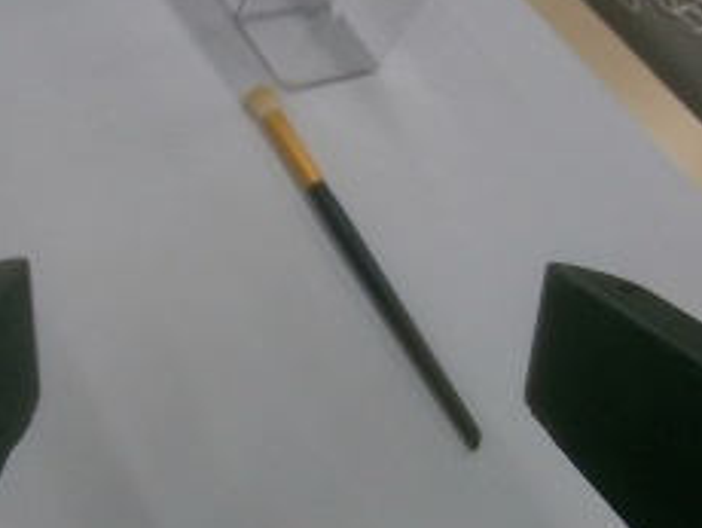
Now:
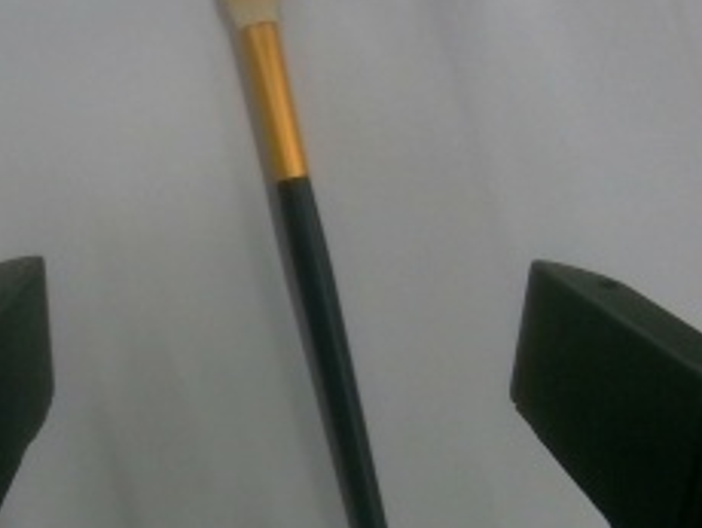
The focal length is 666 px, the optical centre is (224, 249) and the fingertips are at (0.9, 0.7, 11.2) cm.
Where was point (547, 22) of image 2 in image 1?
[425, 92]
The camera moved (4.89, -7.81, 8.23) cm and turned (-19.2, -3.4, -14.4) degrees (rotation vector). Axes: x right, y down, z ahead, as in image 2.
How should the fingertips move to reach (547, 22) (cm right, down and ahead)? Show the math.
Match in image 1: (425, 92)
Lens distortion: small
With the camera's turn undone = (425, 92) rotated by (19.2, 3.4, 14.4) degrees = (570, -105)
Parallax in y = -105 - 22 = -127 px
Pixels from centre = -105 - 249 = -354 px
Depth = (focal length * move down - pixels from centre * move ahead) / parallax = (666 * (-7.81) - (-354) * 8.23) / (-127) = (-5201.46 - (-2913.42)) / (-127) = -2288.04 / (-127) = 18.0 cm
Right of the camera = (x - centre x) * depth / focal length = (547 - 224) * 18.0 / 666 = 8.7 cm
Down from the camera = (y - centre y) * depth / focal length = (22 - 249) * 18.0 / 666 = -6.1 cm
Offset = (right, down, depth) - fingertips = (8.7, -6.1, 18.0) - (0.9, 0.7, 11.2) = (7.8, -6.8, 6.8) cm
Is that point where the fingertips would close? no
